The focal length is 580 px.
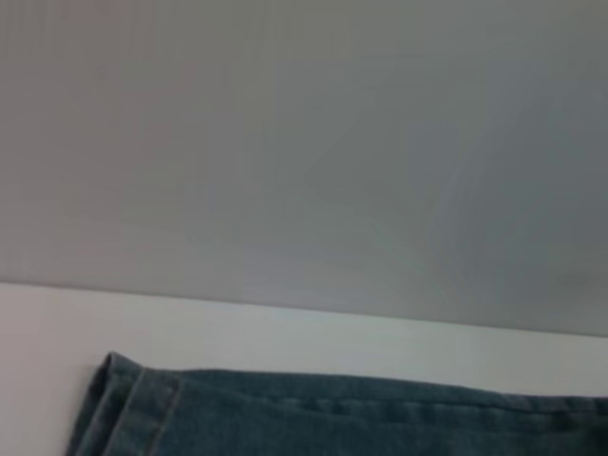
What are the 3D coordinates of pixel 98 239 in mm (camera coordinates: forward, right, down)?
(304, -104, 5)

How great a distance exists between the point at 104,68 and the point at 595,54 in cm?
23.0

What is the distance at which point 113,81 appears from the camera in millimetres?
254

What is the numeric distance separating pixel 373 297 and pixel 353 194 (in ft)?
0.27

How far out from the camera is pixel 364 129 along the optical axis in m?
0.29

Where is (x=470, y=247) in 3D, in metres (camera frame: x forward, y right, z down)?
(0.354, 0.105, 0.010)

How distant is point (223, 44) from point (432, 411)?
21.4cm

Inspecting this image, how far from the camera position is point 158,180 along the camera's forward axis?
11.34 inches

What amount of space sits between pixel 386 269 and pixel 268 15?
0.17 metres

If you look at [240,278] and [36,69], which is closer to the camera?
[36,69]

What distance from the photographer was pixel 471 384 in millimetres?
342

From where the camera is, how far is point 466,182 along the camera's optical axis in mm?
323

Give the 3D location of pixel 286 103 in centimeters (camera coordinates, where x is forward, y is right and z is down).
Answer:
(27.4, -0.5, -6.1)

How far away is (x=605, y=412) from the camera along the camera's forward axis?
1.147 ft

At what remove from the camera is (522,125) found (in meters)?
0.30

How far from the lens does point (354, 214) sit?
12.73 inches

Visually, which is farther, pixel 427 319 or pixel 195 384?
pixel 427 319

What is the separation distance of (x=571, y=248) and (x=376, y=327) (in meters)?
0.13

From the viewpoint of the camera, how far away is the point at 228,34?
0.821 feet

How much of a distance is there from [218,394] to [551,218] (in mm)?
221
